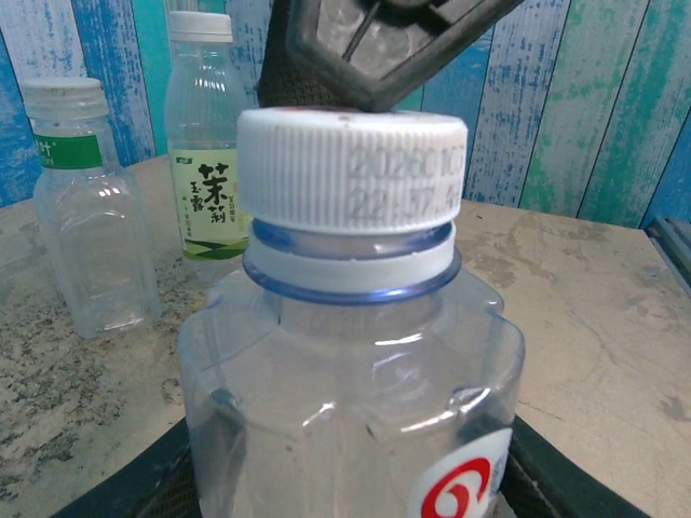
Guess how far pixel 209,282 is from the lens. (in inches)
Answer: 14.1 in
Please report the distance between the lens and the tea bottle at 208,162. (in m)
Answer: 0.296 m
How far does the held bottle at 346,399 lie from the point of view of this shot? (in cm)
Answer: 5.4 cm
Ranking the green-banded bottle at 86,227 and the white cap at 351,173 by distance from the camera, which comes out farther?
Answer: the green-banded bottle
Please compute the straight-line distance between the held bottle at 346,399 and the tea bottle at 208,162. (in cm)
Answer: 27.5 cm
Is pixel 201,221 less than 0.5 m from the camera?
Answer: yes
